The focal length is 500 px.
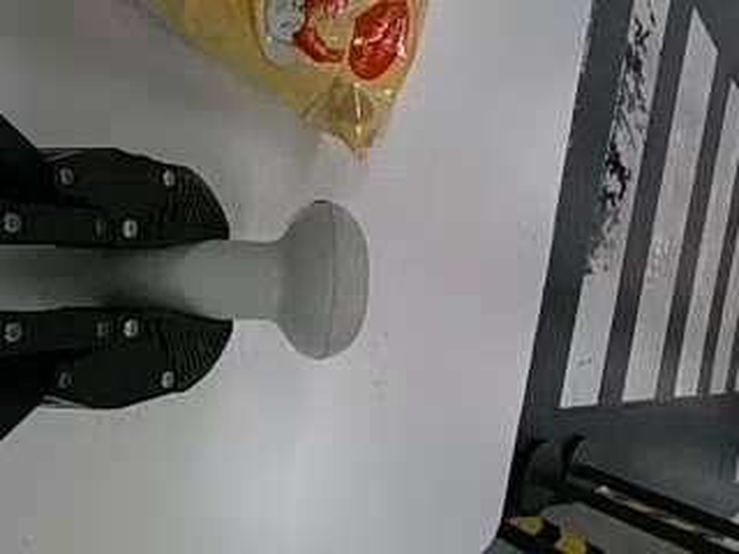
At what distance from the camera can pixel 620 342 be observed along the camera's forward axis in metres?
2.571

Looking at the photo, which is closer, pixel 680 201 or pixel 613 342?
pixel 613 342

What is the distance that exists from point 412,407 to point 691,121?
3292mm

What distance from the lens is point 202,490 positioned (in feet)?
0.931

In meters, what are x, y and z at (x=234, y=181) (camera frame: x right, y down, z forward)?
(-0.072, -0.052, 0.272)

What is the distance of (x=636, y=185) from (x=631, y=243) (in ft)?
0.955

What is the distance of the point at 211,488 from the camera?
0.287m

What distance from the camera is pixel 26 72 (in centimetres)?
20.6

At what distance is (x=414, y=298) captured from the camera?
14.99 inches

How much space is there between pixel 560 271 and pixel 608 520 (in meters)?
1.103

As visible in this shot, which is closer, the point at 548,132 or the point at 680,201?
the point at 548,132

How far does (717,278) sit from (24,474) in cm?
440.5

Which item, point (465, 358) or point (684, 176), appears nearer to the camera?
point (465, 358)

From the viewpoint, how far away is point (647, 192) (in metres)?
2.578

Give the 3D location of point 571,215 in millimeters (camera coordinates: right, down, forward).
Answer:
(842, -255, 2055)

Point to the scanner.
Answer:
[326, 280]

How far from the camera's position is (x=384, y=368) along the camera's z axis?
36.8 centimetres

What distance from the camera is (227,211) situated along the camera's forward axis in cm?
27.2
